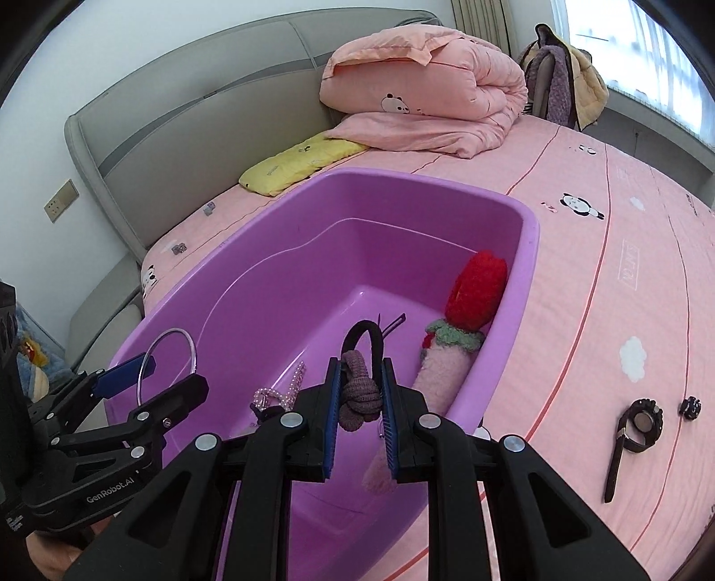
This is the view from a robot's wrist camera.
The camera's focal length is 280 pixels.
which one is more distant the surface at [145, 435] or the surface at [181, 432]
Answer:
The surface at [181, 432].
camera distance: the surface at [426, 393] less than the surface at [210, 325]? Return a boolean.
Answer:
True
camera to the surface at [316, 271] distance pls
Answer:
34.8 cm.
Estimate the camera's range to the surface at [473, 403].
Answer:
11.1 cm.
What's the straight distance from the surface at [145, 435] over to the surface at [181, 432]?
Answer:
17.1 cm.
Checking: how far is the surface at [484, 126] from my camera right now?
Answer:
67.7 cm.
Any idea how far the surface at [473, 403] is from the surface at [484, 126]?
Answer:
90.9 cm.
